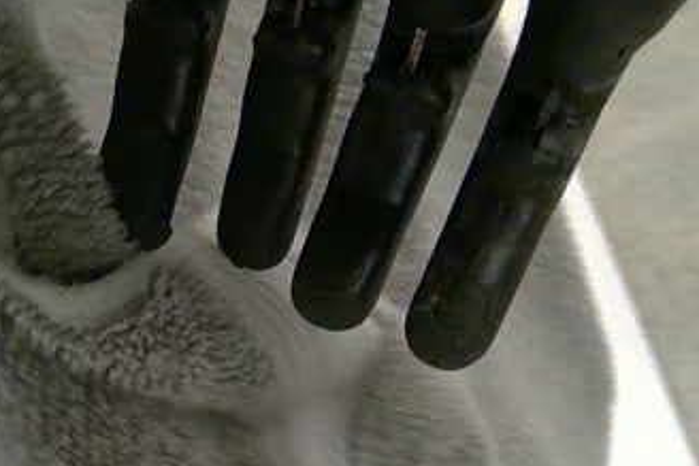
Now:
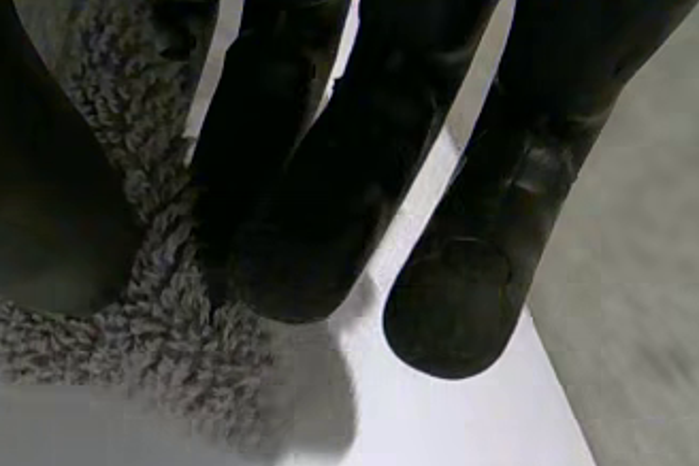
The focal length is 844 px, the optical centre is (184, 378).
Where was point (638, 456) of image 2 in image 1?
out of view
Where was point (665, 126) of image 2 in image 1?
out of view
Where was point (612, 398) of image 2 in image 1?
out of view
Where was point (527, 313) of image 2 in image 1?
out of view
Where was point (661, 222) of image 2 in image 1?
out of view
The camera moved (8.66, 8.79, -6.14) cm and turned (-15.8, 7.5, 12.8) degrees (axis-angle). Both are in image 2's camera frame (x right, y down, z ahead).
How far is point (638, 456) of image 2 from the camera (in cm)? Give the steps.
In image 1: out of view, so can't triangulate
Depth by eye ~ 57.9 cm
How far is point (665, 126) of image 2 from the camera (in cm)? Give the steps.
In image 1: out of view, so can't triangulate
Depth by eye ~ 57.3 cm
